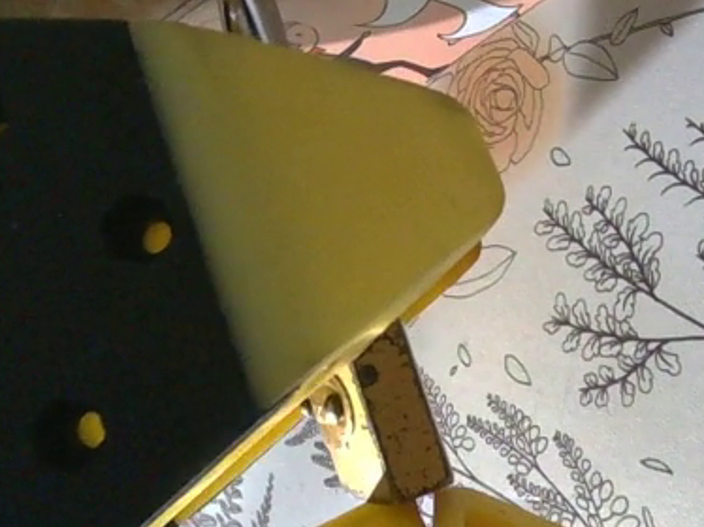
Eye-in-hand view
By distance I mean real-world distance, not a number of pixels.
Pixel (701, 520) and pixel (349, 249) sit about 3 inches from each other.
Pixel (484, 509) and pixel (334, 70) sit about 2 inches from each other.
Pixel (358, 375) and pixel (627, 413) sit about 2 inches from each other.
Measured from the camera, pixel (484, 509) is 3 inches away.
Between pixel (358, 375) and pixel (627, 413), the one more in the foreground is pixel (358, 375).
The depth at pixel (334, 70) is 3 inches.
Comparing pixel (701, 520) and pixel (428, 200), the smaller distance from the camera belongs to pixel (428, 200).
